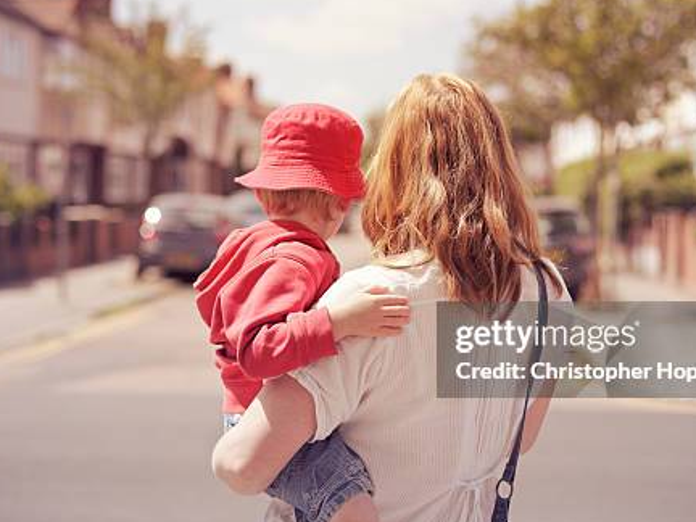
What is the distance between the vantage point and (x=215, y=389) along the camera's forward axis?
9664 millimetres

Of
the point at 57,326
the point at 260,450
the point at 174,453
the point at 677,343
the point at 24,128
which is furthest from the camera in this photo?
the point at 24,128

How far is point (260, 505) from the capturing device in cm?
573

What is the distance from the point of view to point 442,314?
2001 millimetres

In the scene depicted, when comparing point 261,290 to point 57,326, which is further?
point 57,326

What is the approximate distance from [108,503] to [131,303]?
38.6 feet

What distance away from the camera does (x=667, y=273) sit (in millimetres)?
22649

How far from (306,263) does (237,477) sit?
16.1 inches

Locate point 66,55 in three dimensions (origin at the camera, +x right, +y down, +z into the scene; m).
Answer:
(-8.52, -6.23, 33.36)

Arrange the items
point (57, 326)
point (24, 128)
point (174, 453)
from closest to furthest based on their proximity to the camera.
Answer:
point (174, 453), point (57, 326), point (24, 128)

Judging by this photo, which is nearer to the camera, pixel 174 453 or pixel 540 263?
pixel 540 263

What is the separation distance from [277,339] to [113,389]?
779cm

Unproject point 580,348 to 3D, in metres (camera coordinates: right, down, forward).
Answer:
(0.49, 0.18, 2.32)

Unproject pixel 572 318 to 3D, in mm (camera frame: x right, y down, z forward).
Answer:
(451, 115, 2217)

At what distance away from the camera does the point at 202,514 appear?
214 inches

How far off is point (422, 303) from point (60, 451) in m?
5.25

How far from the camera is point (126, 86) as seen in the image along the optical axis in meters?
33.2

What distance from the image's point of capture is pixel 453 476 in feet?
6.88

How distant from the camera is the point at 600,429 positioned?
304 inches

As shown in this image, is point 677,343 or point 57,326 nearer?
point 677,343

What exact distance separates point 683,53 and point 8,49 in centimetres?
1778

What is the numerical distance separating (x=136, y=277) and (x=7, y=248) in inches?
95.3

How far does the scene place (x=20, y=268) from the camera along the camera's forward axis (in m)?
21.1
